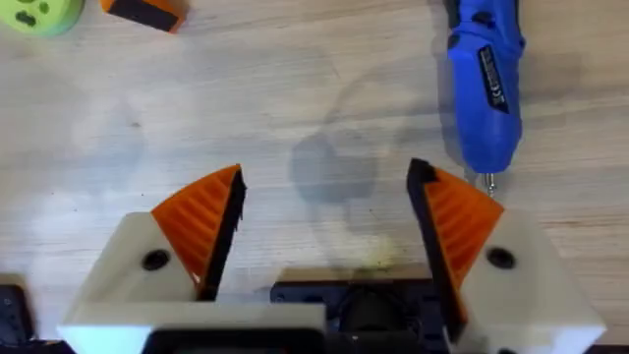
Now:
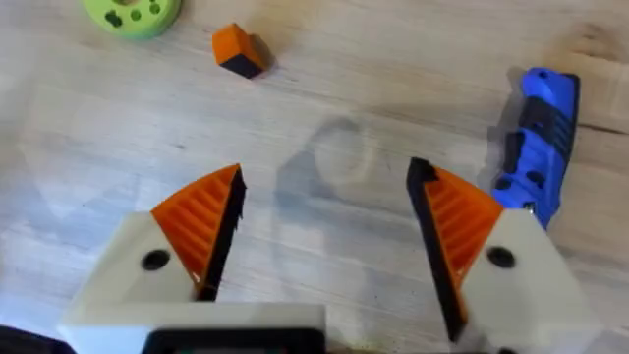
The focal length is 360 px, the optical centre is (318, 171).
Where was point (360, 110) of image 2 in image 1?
[290, 24]
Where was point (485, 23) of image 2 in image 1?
out of view
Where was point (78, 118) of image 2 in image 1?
[36, 130]
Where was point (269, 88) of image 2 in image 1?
[195, 35]
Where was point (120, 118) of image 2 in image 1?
[72, 116]
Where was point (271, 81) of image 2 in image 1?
[192, 26]
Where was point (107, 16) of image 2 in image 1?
[18, 16]
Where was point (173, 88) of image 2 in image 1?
[108, 70]
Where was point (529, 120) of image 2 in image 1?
out of view
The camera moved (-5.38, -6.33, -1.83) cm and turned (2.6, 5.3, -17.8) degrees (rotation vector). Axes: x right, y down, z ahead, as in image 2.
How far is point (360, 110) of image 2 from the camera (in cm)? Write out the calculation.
Same point in image 1: (290, 24)
Lens distortion: small
Corrected for the turn = (290, 24) rotated by (-2.6, -5.3, 17.8) degrees = (301, 35)
Disparity in y = 35 - 110 = -75 px
Pixels from centre = 35 - 171 = -136 px
Depth = (focal length * move down - pixels from centre * move ahead) / disparity = (360 * (-6.33) - (-136) * (-1.83)) / (-75) = (-2278.8 - 248.88) / (-75) = -2527.68 / (-75) = 33.7 cm
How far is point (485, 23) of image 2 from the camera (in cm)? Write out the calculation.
Same point in image 1: out of view, so can't triangulate
Estimated depth ~ 32.2 cm
